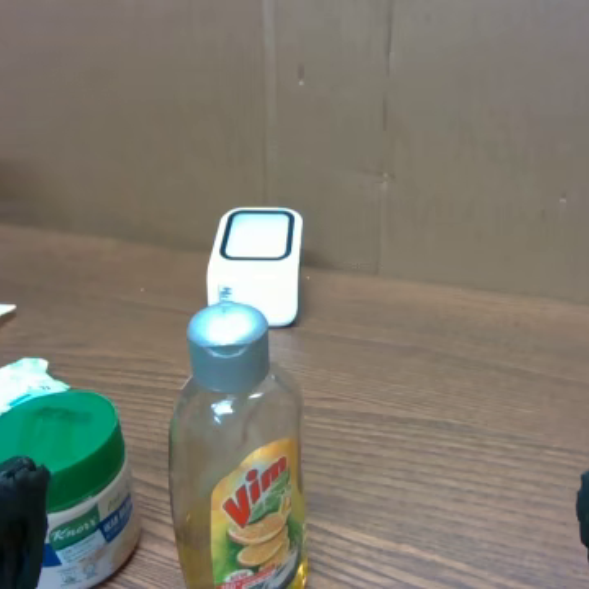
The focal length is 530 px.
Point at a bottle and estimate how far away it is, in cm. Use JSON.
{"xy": [238, 488], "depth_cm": 21.1}
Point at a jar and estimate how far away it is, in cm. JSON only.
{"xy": [59, 431], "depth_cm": 26.2}
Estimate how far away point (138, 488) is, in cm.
33.8
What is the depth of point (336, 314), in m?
0.561
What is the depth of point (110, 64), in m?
0.674
